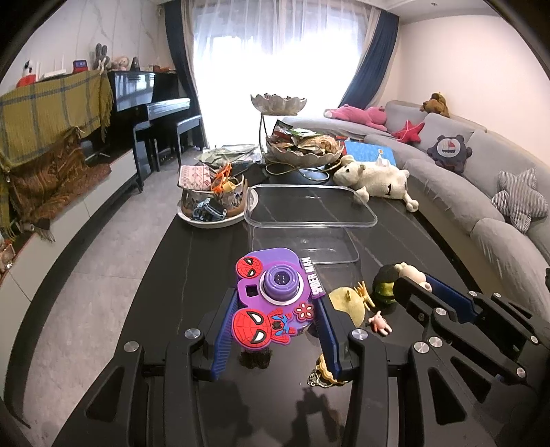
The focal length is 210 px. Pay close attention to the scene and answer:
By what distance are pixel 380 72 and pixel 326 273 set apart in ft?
9.845

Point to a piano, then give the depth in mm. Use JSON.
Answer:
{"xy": [151, 107], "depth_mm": 1178}

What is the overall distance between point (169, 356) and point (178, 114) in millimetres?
2650

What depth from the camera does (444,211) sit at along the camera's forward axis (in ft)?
2.786

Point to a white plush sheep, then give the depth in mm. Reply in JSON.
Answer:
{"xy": [374, 182], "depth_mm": 597}

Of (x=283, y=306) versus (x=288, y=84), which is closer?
(x=283, y=306)

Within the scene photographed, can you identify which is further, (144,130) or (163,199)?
(144,130)

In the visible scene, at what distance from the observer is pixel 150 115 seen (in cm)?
119.6

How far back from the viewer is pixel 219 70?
195.5 centimetres

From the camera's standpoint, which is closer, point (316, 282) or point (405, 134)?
point (316, 282)

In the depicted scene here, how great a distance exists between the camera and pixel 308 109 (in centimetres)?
237.2

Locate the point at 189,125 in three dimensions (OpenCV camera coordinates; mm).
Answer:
(-922, -1226, 1915)

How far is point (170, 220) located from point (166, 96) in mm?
2045

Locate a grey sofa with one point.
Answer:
[481, 206]

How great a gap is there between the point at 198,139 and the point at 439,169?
2.619 m

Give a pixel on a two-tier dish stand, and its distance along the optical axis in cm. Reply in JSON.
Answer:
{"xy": [302, 151], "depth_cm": 62.3}

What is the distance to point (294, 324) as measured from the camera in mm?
102

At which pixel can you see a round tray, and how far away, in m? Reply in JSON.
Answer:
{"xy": [215, 224], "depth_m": 0.454}

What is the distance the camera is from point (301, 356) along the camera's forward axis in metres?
0.251

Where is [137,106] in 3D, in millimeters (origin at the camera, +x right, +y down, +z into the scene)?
(-1030, -992, 1096)

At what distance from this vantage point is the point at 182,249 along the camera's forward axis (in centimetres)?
40.8

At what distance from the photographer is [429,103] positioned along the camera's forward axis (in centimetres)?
140.8

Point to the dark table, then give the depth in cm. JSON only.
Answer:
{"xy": [192, 275], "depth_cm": 35.6}
